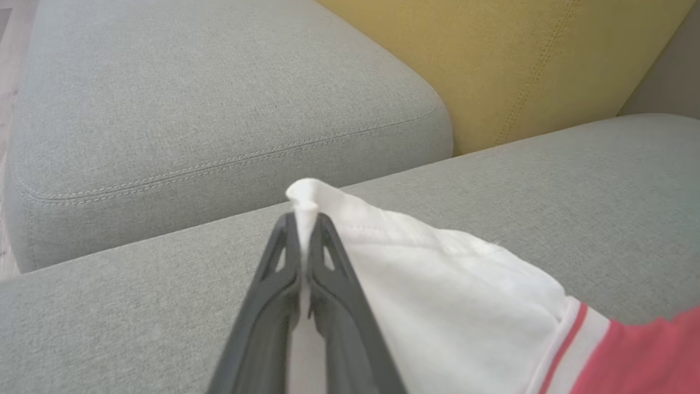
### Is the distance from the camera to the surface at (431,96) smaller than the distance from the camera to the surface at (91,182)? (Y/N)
N.

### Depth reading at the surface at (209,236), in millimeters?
Around 265 mm.

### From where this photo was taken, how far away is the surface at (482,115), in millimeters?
Around 559 mm.

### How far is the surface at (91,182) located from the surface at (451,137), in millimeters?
Around 464 mm.

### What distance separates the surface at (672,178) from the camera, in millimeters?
Around 374 mm.

